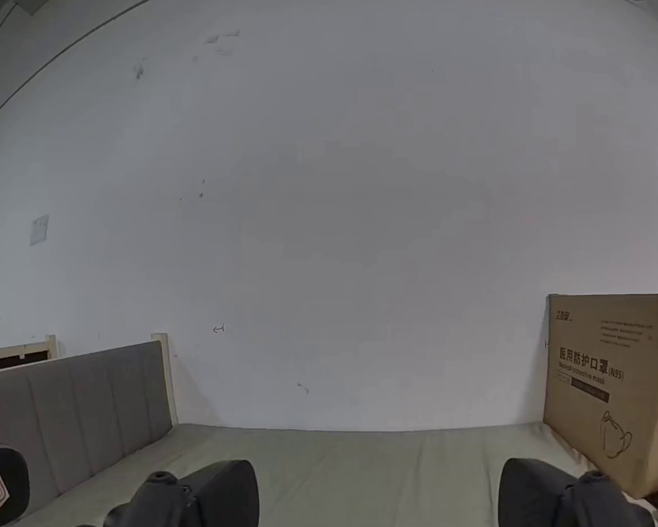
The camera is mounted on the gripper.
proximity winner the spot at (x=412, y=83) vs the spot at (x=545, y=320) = The spot at (x=545, y=320)
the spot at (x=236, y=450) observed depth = 89.8 cm
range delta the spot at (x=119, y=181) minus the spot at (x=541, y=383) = 40.6 cm
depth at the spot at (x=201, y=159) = 128.3 cm
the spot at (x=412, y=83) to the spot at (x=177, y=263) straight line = 118.8 cm
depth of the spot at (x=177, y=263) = 124.1 cm
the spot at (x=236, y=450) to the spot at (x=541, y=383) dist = 113.0 cm
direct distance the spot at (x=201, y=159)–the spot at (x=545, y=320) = 151.5 cm
